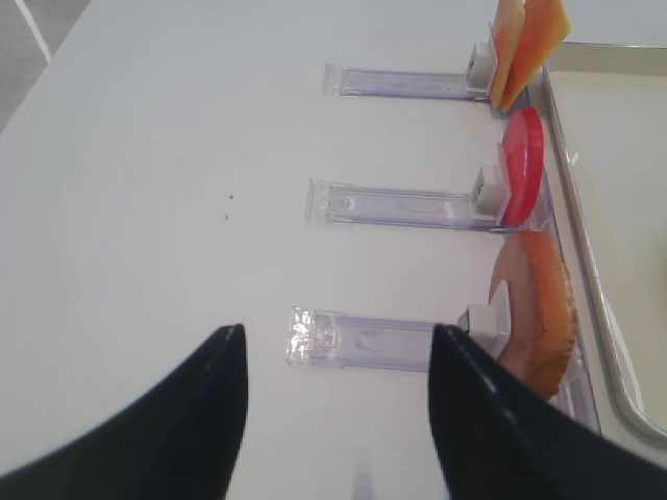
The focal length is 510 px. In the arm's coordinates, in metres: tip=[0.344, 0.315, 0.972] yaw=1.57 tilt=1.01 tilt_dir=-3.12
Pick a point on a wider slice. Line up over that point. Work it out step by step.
Wider slice: at (528, 263)
Going straight down, the gripper lands at: (348, 495)
Error right in the image: about 0.096 m
Error up in the image: about 0.091 m
Image right, in the arm's axes = (cos(yaw), sin(yaw)) = (cos(1.57), sin(1.57)) = (0.001, 1.000)
Image up, in the arm's axes = (-sin(yaw), cos(yaw)) = (-1.000, 0.001)
Move = error right * image right + error up * image up = 0.096 * (0.001, 1.000) + 0.091 * (-1.000, 0.001) = (-0.091, 0.096) m
Target = tip + move = (0.344, 0.315) + (-0.091, 0.096) = (0.253, 0.411) m
Distance to move = sqrt((-0.091)^2 + 0.096^2) = 0.132 m
Lined up before moving (within 0.02 m)? 0.132 >= 0.02, so no
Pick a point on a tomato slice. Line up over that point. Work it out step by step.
Tomato slice: at (522, 146)
Going straight down, the gripper lands at: (348, 495)
Error right in the image: about 0.121 m
Error up in the image: about 0.191 m
Image right, in the arm's axes = (cos(yaw), sin(yaw)) = (cos(1.57), sin(1.57)) = (0.001, 1.000)
Image up, in the arm's axes = (-sin(yaw), cos(yaw)) = (-1.000, 0.001)
Move = error right * image right + error up * image up = 0.121 * (0.001, 1.000) + 0.191 * (-1.000, 0.001) = (-0.191, 0.121) m
Target = tip + move = (0.344, 0.315) + (-0.191, 0.121) = (0.153, 0.436) m
Distance to move = sqrt((-0.191)^2 + 0.121^2) = 0.226 m
Lined up before moving (within 0.02 m)? 0.226 >= 0.02, so no
